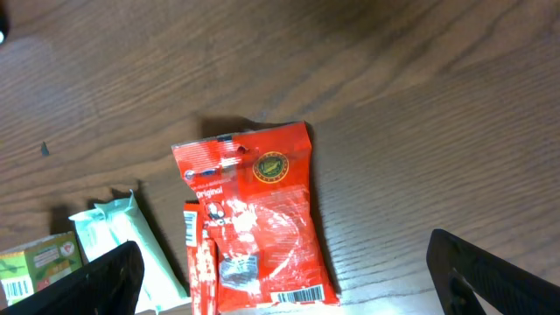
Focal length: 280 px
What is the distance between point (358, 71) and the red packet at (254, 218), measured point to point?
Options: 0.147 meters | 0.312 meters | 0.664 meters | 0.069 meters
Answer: 0.147 meters
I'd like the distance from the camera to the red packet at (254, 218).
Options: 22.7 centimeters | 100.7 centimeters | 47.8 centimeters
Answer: 22.7 centimeters
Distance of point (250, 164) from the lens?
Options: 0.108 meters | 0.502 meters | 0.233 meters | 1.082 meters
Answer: 0.233 meters
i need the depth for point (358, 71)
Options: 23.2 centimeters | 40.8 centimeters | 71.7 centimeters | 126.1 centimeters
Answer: 23.2 centimeters
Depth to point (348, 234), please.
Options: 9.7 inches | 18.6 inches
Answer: 9.7 inches
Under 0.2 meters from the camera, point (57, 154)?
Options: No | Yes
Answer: No
